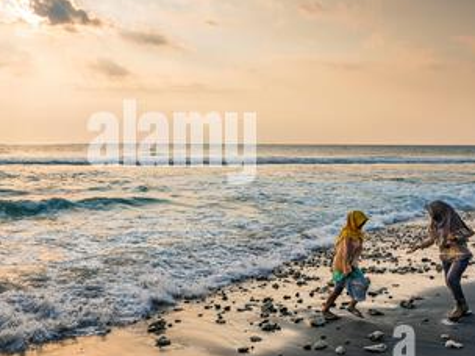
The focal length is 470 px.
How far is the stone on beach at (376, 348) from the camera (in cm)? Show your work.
Opposite edges: (363, 349), (387, 346)
True size ≈ 38.0 cm
Size in the image = √((387 - 363)² + (349 - 346)²) = 24 px
Depth = focal length × true size / size in the image = 470 × 38.0 / 24 = 744.2 cm
